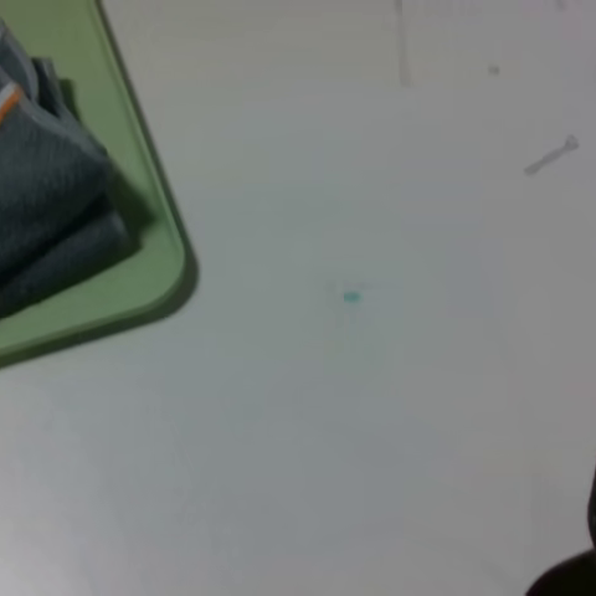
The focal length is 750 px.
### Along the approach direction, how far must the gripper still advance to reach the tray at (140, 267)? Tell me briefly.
About 30 cm along the axis.

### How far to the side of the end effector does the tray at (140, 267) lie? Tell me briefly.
That's 7 cm left.

